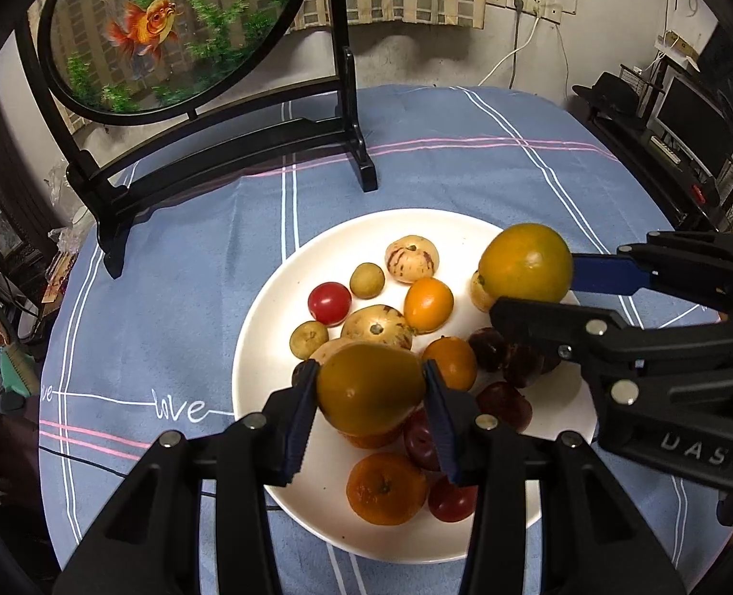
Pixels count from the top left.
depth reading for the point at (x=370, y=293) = 217 mm.
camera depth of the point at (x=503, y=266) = 103 mm.
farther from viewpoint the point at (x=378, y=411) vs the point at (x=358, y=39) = The point at (x=358, y=39).
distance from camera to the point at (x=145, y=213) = 315 mm.
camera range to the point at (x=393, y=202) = 291 mm.
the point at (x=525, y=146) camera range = 313 mm.
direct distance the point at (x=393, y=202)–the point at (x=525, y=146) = 212 mm.
